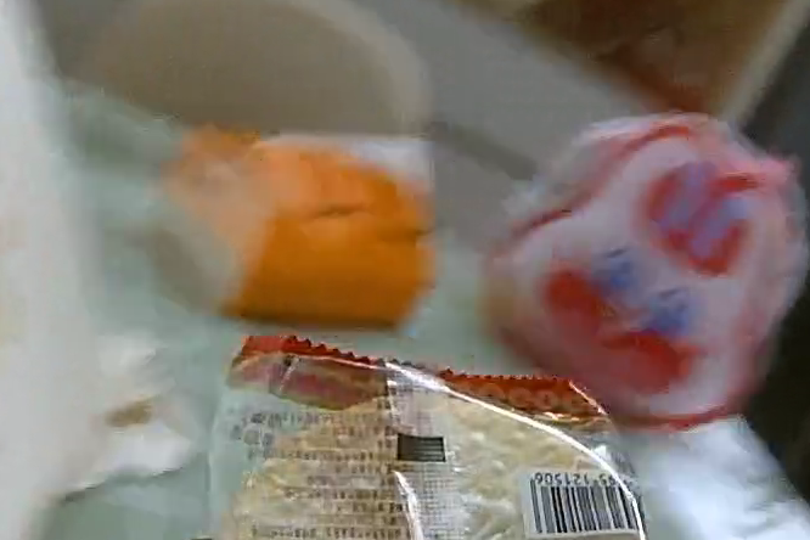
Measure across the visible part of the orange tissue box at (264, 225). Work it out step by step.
Actual size: about 16.3 cm
Opposite edges: (160, 221), (429, 233)
Size in the image = sqrt((429 - 160)^2 + (233 - 221)^2) = 269 px
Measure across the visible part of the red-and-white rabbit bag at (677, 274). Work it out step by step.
Actual size: about 20.9 cm
Opposite edges: (529, 187), (774, 331)
Size in the image = sqrt((774 - 529)^2 + (331 - 187)^2) = 284 px
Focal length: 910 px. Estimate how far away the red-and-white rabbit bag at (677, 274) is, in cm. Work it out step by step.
Distance = focal length * actual size / size in the image = 910 * 20.9 / 284 = 67.0 cm
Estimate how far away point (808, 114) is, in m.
2.957
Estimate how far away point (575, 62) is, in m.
1.446
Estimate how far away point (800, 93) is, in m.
3.005
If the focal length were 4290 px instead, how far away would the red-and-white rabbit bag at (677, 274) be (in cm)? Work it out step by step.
Distance = focal length * actual size / size in the image = 4290 * 20.9 / 284 = 315.7 cm
